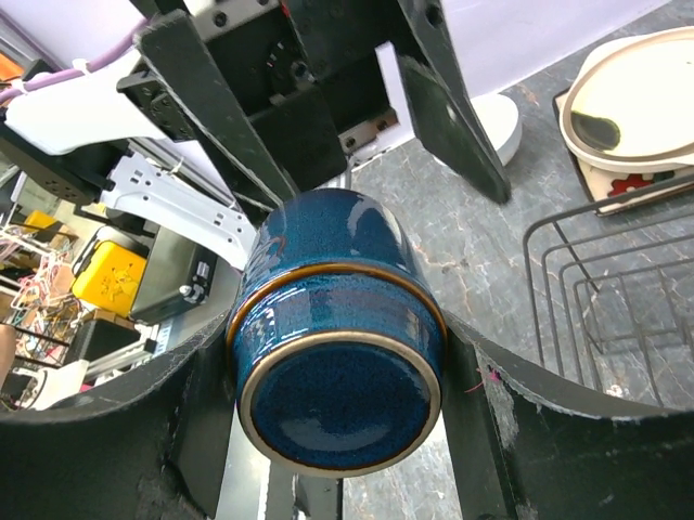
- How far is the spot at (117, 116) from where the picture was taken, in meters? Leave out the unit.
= 0.35
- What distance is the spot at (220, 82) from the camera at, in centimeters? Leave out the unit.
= 16
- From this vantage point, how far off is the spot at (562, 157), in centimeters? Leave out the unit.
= 53
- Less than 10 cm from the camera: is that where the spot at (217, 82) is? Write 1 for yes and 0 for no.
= 0
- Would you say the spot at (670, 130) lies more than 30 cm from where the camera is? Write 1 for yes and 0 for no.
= 1
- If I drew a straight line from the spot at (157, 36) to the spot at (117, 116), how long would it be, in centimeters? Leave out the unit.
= 23
